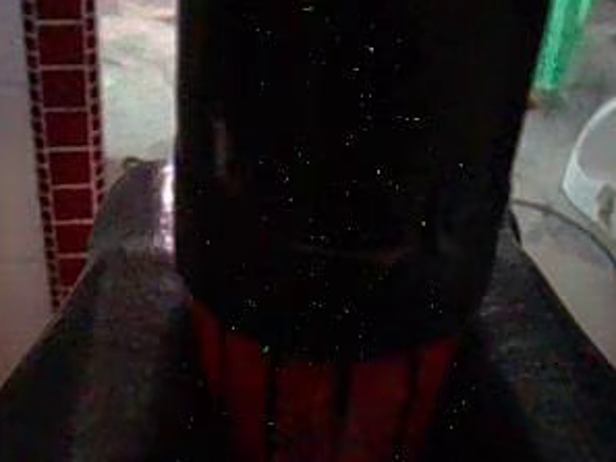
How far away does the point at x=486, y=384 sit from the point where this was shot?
Approximately 0.066 metres

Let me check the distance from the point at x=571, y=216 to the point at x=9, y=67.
Approximately 1.079 metres

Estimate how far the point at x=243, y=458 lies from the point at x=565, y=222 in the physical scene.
Approximately 1.555 metres

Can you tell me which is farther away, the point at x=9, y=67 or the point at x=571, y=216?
The point at x=571, y=216

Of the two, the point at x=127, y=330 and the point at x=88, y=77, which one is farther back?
The point at x=88, y=77

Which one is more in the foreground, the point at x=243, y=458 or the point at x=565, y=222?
The point at x=243, y=458

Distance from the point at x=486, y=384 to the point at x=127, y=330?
Approximately 0.027 metres

